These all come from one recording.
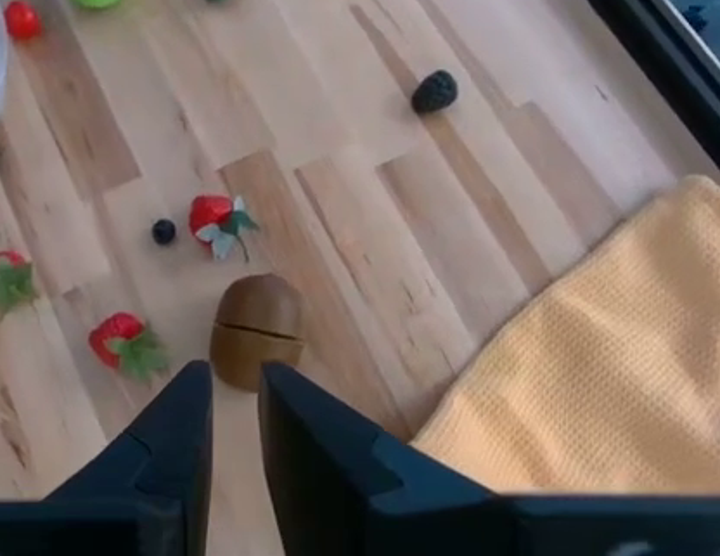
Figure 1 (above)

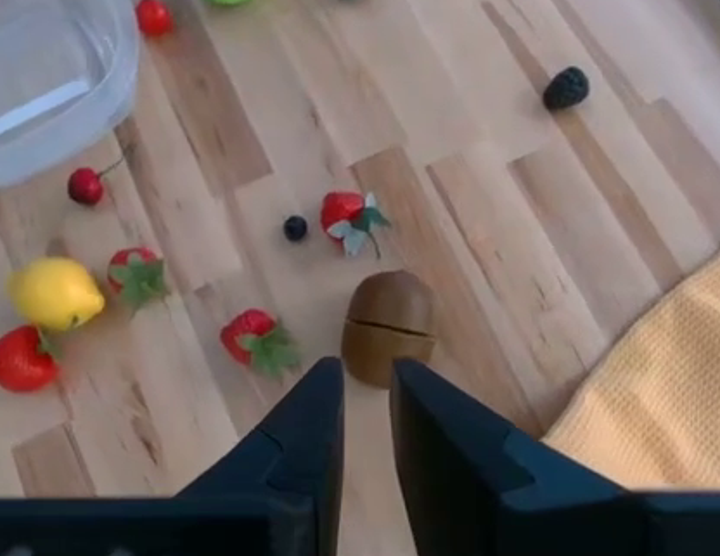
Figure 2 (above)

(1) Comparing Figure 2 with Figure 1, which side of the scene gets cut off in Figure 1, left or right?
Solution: left
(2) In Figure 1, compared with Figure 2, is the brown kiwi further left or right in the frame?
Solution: left
